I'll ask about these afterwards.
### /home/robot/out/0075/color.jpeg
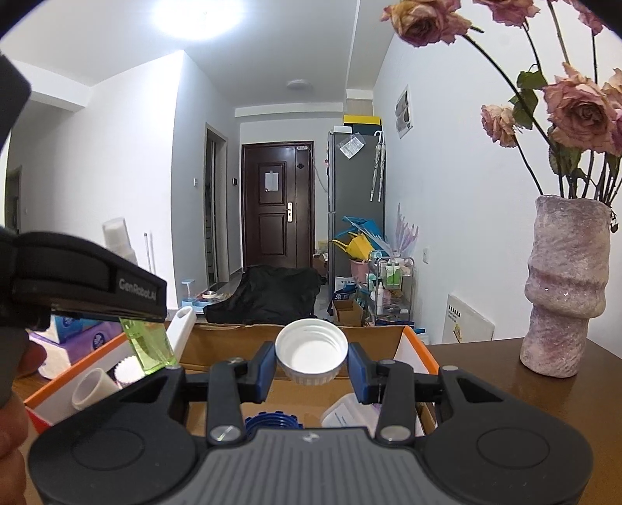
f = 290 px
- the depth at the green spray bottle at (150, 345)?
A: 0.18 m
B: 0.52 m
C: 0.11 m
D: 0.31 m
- A
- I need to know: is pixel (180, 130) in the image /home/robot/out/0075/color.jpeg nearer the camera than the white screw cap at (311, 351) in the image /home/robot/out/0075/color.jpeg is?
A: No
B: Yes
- A
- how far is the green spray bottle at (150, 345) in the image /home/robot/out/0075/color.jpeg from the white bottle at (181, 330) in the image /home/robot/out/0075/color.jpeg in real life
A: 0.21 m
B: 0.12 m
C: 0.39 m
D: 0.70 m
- B
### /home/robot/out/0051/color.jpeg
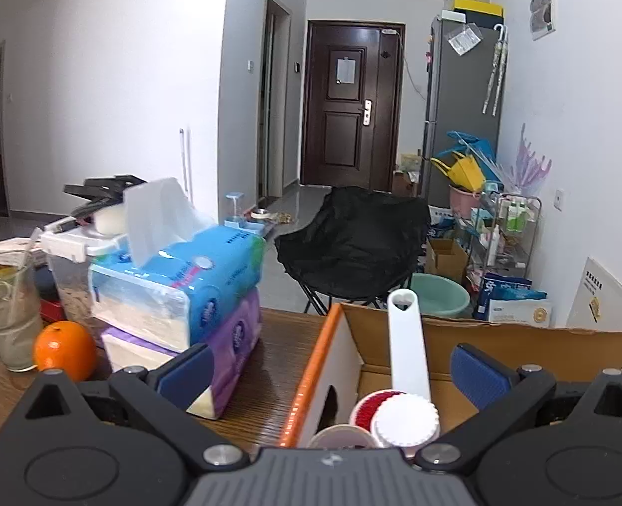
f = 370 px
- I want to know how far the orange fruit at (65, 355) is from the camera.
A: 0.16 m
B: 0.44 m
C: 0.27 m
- C
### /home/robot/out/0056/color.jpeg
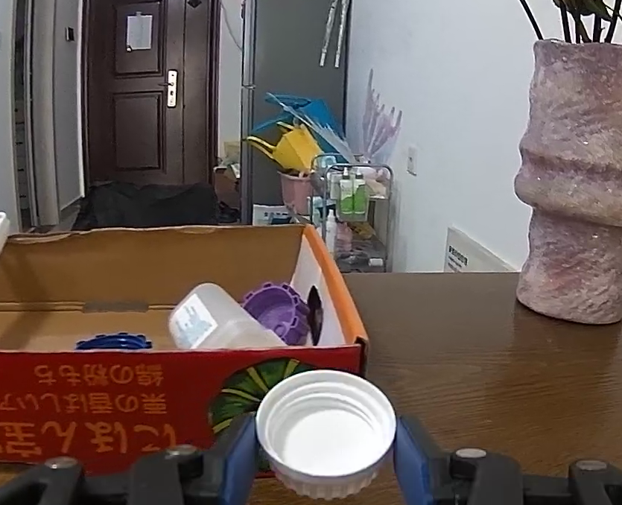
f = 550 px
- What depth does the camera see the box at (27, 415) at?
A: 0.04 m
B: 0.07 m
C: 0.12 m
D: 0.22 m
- D
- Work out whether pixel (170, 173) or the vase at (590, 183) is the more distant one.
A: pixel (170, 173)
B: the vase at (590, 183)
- A
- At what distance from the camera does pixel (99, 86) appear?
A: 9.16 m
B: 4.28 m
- B
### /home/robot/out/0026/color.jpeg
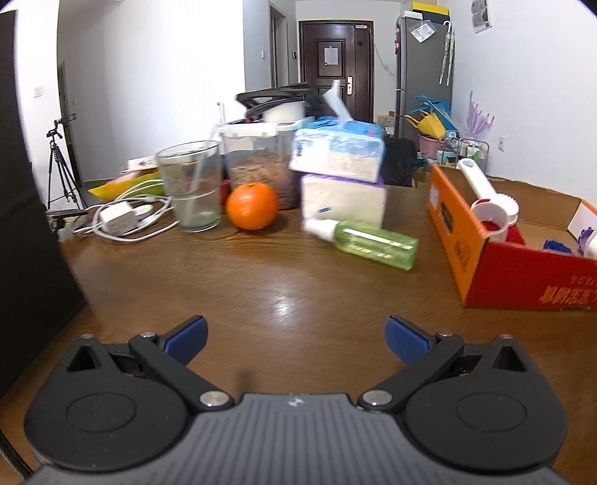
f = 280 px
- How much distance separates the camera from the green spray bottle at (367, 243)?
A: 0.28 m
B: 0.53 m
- A
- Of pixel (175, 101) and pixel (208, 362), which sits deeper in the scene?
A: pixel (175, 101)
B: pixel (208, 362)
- A
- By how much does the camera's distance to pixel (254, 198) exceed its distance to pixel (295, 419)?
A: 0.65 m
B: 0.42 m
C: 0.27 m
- C
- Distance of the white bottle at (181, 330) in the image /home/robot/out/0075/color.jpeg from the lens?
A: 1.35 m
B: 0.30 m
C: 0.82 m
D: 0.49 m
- B
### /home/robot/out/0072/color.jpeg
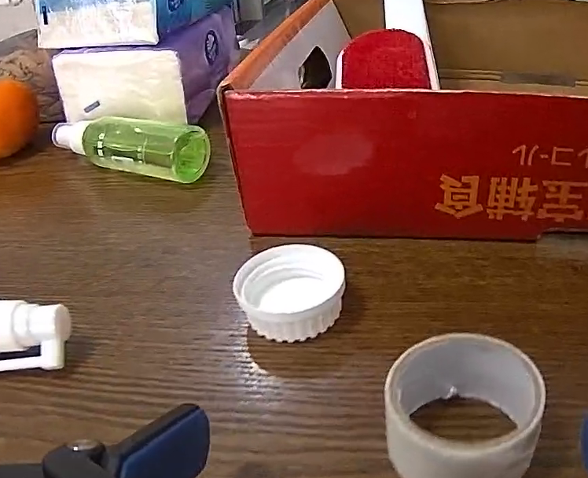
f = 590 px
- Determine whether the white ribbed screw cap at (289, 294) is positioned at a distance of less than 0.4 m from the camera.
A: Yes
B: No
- A
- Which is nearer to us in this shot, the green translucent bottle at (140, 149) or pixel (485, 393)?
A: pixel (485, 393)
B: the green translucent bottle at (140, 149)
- A
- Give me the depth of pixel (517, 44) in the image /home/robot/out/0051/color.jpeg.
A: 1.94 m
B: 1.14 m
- A
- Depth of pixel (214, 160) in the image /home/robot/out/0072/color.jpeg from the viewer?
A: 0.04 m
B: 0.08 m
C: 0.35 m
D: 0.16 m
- C
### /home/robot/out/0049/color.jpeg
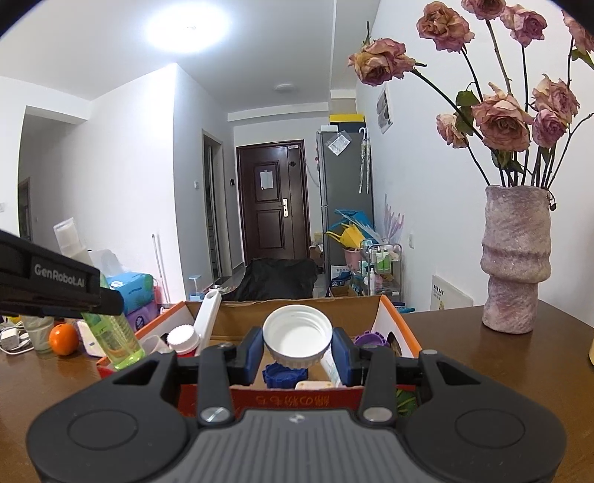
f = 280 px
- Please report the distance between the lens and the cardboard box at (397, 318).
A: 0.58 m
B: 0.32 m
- B
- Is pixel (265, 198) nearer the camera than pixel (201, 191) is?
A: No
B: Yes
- A
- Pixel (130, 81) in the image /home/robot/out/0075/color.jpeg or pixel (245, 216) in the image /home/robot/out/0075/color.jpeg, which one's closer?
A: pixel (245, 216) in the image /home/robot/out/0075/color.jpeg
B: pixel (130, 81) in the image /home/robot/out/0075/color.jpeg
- B
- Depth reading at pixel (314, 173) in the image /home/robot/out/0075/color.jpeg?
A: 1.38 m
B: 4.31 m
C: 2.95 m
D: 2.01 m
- B
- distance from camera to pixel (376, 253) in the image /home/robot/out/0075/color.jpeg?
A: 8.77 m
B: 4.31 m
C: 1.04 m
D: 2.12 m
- D
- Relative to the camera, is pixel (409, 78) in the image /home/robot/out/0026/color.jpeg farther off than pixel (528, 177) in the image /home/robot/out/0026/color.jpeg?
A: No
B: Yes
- B
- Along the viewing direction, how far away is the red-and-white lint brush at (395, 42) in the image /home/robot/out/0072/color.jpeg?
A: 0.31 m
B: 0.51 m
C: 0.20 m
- A
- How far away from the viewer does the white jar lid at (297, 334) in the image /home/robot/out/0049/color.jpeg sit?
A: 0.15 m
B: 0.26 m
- A
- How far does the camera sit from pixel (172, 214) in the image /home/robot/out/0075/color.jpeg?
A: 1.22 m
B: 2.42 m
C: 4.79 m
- B
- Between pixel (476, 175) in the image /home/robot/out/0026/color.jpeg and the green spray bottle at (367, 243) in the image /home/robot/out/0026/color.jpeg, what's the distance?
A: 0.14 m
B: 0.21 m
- B
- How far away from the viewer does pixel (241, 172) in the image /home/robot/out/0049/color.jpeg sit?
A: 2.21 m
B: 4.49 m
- B
